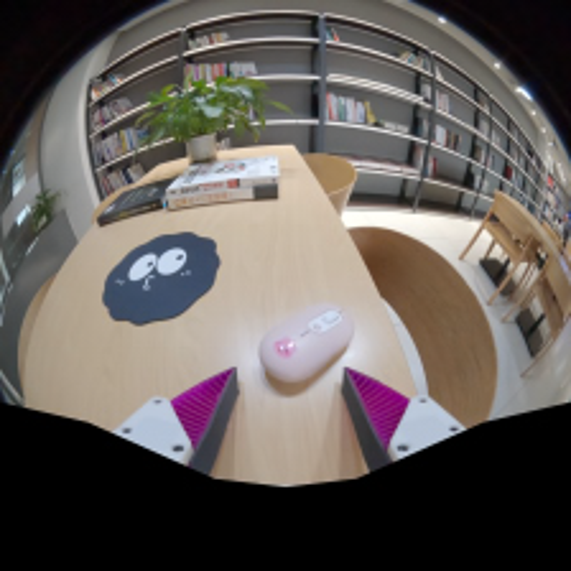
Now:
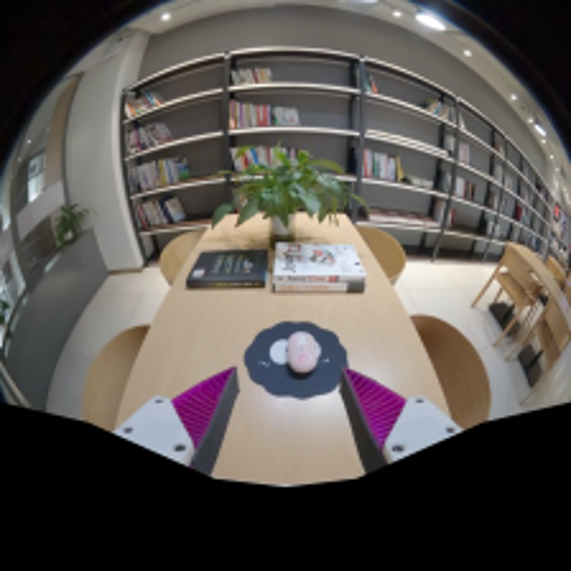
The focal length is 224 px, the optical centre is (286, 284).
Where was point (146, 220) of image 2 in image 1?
[111, 189]
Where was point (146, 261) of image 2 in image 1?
hidden
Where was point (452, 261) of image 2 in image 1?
[436, 212]
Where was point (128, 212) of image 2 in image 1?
[94, 186]
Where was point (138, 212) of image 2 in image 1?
[104, 184]
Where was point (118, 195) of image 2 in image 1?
[84, 171]
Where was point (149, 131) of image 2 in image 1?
[111, 107]
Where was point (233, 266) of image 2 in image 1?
[140, 195]
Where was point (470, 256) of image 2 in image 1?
[456, 210]
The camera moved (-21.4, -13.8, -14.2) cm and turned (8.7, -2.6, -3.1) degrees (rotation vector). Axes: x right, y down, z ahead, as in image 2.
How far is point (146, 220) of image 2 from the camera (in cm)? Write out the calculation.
In image 1: (111, 189)
Lens distortion: too large to triangulate
Estimated depth ~ 200.0 cm
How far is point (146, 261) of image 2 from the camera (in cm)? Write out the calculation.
In image 1: hidden, so can't triangulate
Estimated depth ~ 222.9 cm
